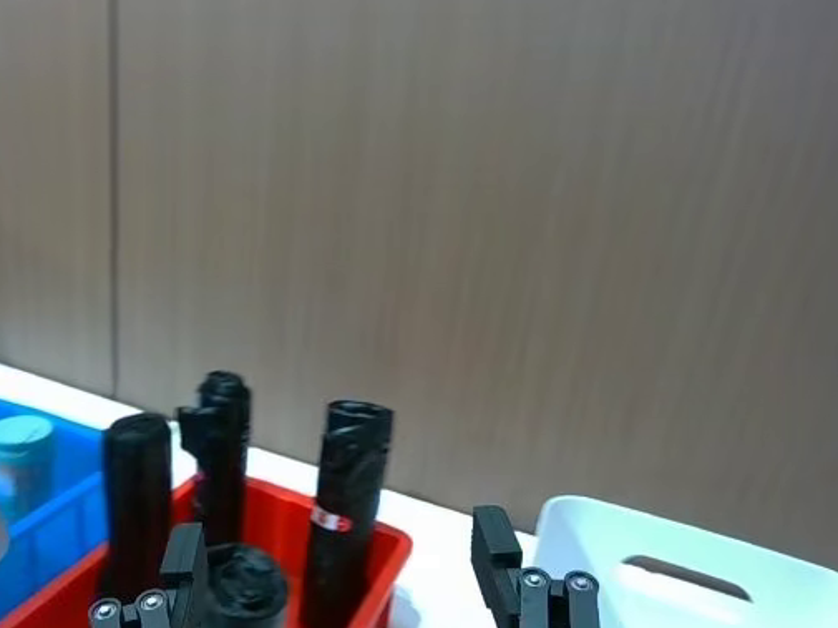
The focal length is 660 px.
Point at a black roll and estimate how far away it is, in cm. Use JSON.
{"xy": [357, 436], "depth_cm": 41.6}
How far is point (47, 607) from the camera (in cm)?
36.8
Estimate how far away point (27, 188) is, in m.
0.738
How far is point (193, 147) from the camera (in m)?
0.643
